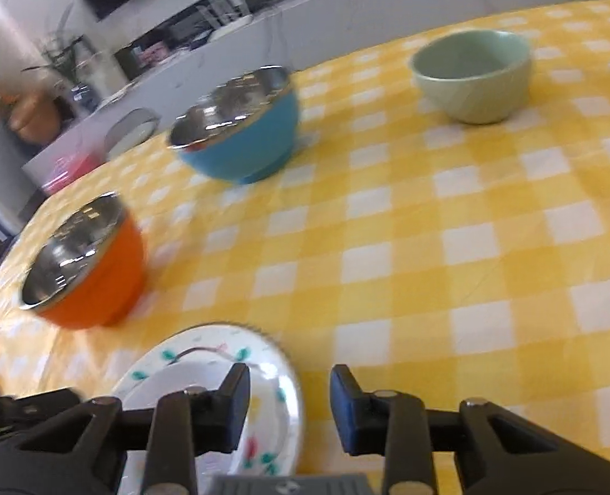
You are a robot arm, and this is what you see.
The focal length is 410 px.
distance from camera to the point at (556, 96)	26.7 cm
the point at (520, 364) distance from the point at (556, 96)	22.6 cm
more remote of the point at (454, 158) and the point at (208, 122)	the point at (208, 122)
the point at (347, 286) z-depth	23.5 cm
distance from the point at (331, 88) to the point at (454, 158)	21.1 cm
